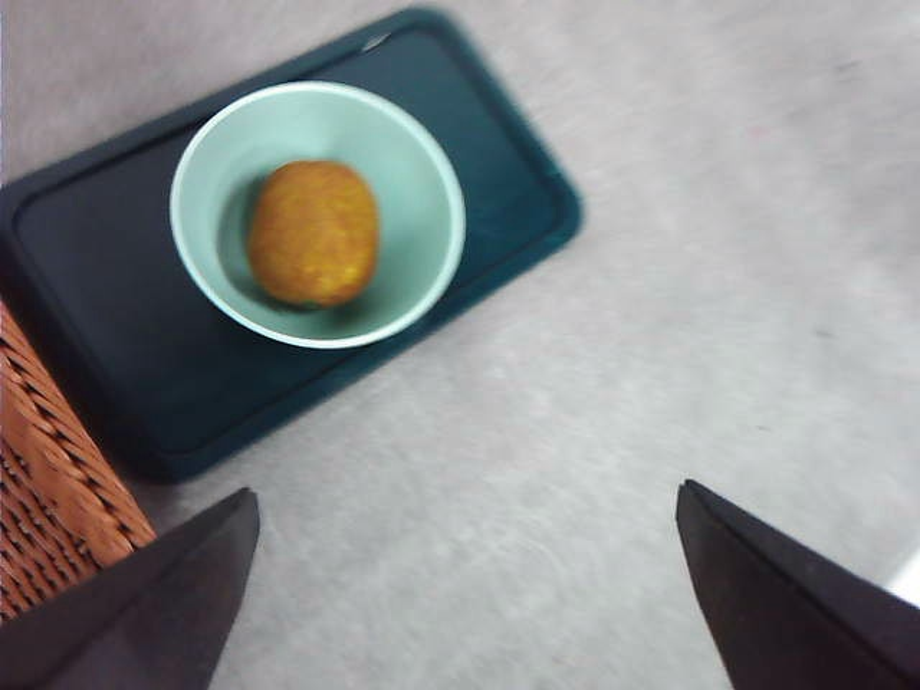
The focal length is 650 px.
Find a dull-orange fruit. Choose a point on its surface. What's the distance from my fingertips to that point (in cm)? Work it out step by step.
Where the fingertips would meet: at (476, 502), depth ≈ 12.3 cm
Dull-orange fruit: at (314, 235), depth ≈ 29.0 cm
Forward = object depth - fingertip depth = 29.0 - 12.3 = 16.7 cm
Right of the fingertips ≈ -7.1 cm
Down from the fingertips ≈ -7.9 cm
Total distance = sqrt(forward^2 + right^2 + down^2) = sqrt(16.7^2 + (-7.1)^2 + (-7.9)^2) = 19.8 cm
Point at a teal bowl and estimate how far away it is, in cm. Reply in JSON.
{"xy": [414, 186], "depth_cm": 31.7}
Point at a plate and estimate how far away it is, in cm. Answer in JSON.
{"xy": [86, 288], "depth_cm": 30.4}
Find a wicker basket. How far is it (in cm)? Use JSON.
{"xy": [43, 490], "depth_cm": 27.1}
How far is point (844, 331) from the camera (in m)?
0.396
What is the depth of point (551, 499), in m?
0.332
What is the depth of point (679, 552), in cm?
34.1
